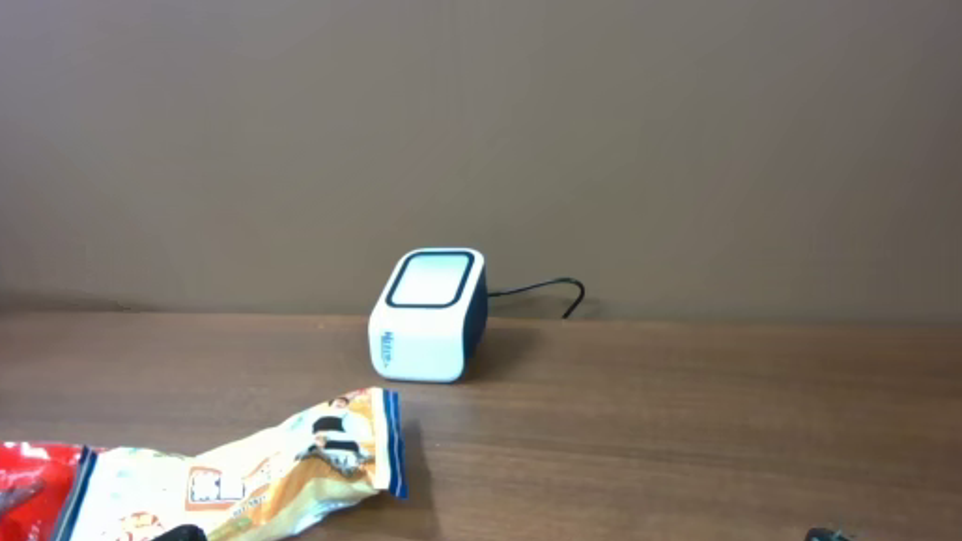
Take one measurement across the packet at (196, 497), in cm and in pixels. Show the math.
Physical size ≈ 20.7 cm
Edge pixels: (58, 528), (402, 451)
Size in pixels = √((402 − 58)² + (528 − 451)²) = 353 px
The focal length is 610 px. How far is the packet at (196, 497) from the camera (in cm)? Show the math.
Depth = focal length × physical size / size in pixels = 610 × 20.7 / 353 = 35.8 cm
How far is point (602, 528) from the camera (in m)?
0.36
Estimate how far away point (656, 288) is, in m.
0.61
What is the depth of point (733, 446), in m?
0.42
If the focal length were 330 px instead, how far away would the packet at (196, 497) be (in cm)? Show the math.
Depth = focal length × physical size / size in pixels = 330 × 20.7 / 353 = 19.4 cm
